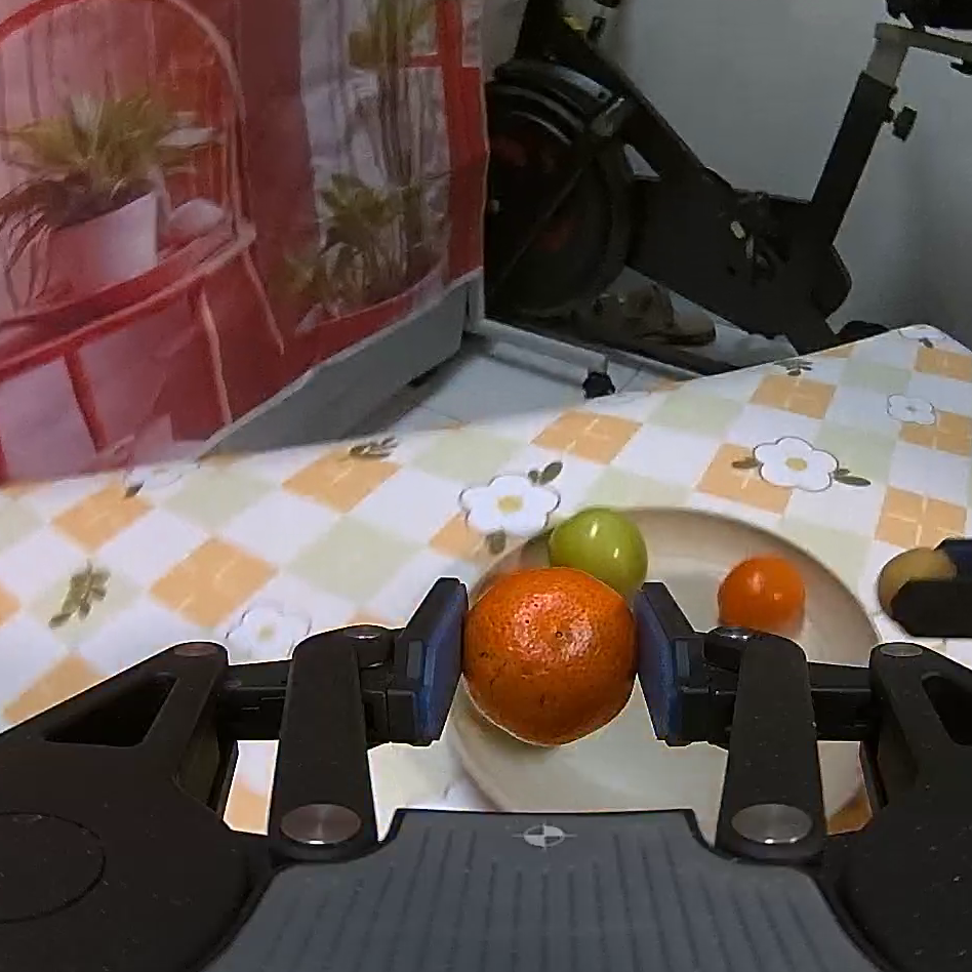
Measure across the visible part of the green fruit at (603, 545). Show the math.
Real size ≈ 4.6 cm
Edge pixels: (558, 526), (648, 565)
Size in pixels = √((648 − 558)² + (565 − 526)²) = 98 px
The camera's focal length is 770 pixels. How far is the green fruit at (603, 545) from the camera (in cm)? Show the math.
Distance from the camera = focal length × real size / size in pixels = 770 × 4.6 / 98 = 36.1 cm
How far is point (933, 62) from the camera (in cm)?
115.4
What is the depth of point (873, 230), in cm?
138.2
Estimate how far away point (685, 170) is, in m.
1.223
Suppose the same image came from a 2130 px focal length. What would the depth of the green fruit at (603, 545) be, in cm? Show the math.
Distance from the camera = focal length × real size / size in pixels = 2130 × 4.6 / 98 = 100.0 cm
